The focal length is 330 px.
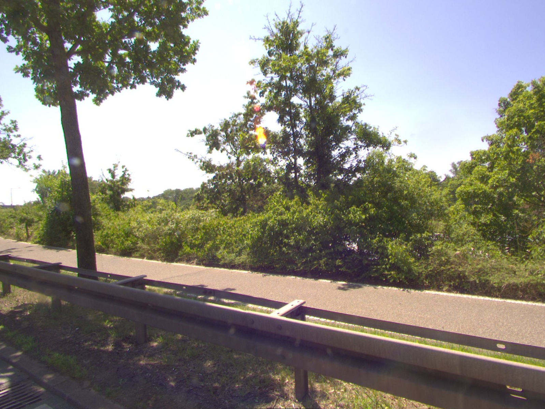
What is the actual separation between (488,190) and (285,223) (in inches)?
167

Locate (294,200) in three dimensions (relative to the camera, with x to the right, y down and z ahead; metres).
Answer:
(0.53, -0.08, 7.94)

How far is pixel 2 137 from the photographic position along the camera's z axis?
41.3 ft

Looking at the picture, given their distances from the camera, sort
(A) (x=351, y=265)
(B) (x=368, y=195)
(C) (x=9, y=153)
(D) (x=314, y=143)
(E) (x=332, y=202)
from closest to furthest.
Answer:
1. (A) (x=351, y=265)
2. (B) (x=368, y=195)
3. (E) (x=332, y=202)
4. (D) (x=314, y=143)
5. (C) (x=9, y=153)

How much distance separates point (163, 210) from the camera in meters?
10.8

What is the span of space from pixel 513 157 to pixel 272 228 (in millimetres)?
5098

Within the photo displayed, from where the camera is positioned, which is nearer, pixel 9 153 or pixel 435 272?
pixel 435 272

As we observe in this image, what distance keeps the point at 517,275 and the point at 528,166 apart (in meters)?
2.30

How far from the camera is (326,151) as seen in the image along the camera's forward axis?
28.7 ft

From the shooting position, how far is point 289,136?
9055 mm

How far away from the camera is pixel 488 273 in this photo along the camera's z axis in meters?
4.90

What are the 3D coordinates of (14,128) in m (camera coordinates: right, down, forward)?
(-11.19, -3.16, 14.88)

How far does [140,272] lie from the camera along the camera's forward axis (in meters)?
7.58

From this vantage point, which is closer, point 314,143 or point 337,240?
point 337,240

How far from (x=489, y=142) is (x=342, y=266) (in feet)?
19.1

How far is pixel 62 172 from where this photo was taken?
1335 cm

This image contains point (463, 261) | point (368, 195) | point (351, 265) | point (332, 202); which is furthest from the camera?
point (332, 202)

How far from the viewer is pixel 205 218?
960 cm

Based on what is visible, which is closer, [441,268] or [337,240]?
[441,268]

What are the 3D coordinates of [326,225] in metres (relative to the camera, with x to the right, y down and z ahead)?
(1.07, 0.40, 6.56)

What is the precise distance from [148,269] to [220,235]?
2.03 meters

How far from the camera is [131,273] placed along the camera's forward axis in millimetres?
7562

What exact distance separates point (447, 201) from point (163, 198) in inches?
325
